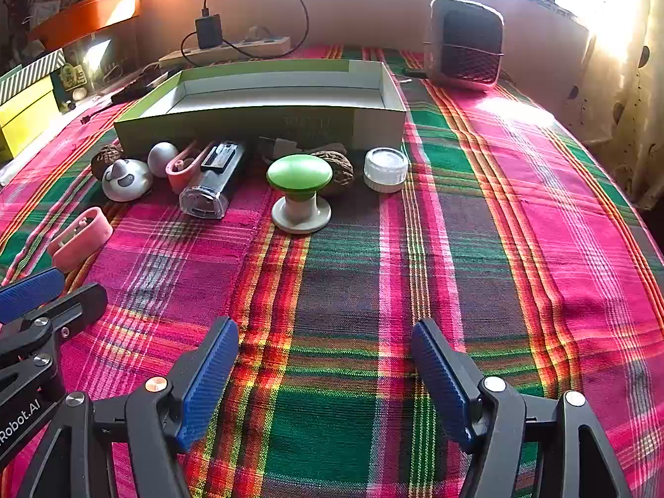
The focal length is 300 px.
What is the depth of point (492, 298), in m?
0.134
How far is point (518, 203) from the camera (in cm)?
18.4
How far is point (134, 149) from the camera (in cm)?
22.2
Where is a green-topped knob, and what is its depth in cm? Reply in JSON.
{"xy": [299, 191], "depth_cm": 14.3}
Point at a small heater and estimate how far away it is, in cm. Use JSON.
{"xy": [465, 45], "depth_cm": 30.0}
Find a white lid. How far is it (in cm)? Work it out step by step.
Pixel: (386, 167)
Edge pixels: (363, 168), (407, 172)
Span in the image = √((407 − 363)² + (172 − 168)²) = 44 px
Real span ≈ 2.7 cm
Distance = focal length × real span ÷ span in the image = 300 × 2.7 ÷ 44 = 18.4 cm
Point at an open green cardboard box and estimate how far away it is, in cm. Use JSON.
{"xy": [255, 127], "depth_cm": 20.8}
